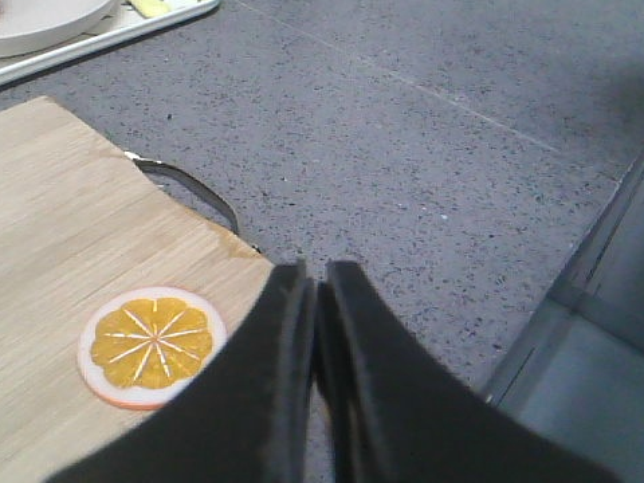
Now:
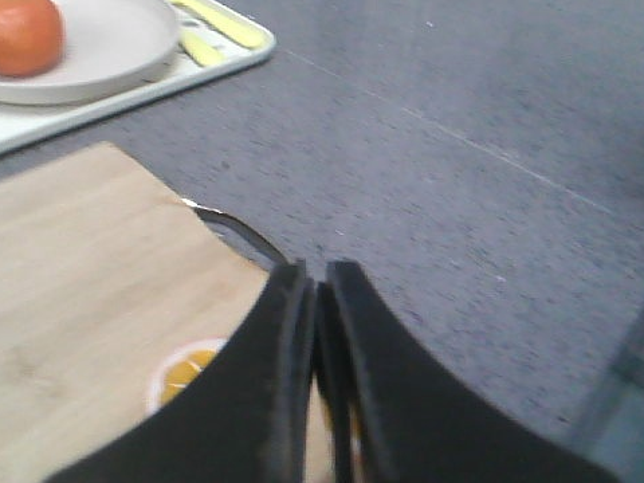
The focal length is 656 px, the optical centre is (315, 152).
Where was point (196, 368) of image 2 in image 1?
[132, 318]
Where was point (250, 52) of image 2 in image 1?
[197, 3]
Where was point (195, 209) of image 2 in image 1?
[135, 161]
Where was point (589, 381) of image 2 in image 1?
[528, 312]
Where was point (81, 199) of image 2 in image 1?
[15, 153]
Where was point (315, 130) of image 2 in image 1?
[263, 80]
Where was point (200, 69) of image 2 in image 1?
[144, 20]
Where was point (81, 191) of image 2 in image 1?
[15, 145]
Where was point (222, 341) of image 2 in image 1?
[159, 287]
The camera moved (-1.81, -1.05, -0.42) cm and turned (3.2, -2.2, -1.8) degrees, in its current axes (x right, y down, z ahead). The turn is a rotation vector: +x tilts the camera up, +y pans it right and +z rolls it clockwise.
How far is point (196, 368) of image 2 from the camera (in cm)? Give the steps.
Same point in image 1: (132, 318)
Lens distortion: small
Without the rotation = (132, 318) rotated by (-3.2, 2.2, 1.8) degrees = (151, 350)
Shift in x = 151 - 196 = -45 px
Pixels from centre = 151 - 315 = -164 px
Depth = (focal length * move right - pixels from centre * move ahead) / shift = (656 * (-1.81) - (-164) * (-0.42)) / (-45) = (-1187.36 - 68.88) / (-45) = -1256.24 / (-45) = 27.9 cm
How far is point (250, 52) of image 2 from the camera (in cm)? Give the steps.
Same point in image 1: (197, 3)
Lens distortion: small
Without the rotation = (197, 3) rotated by (-3.2, 2.2, 1.8) degrees = (228, 39)
Shift in x = 228 - 250 = -22 px
Pixels from centre = 228 - 315 = -87 px
Depth = (focal length * move right - pixels from centre * move ahead) / shift = (656 * (-1.81) - (-87) * (-0.42)) / (-22) = (-1187.36 - 36.54) / (-22) = -1223.9 / (-22) = 55.6 cm
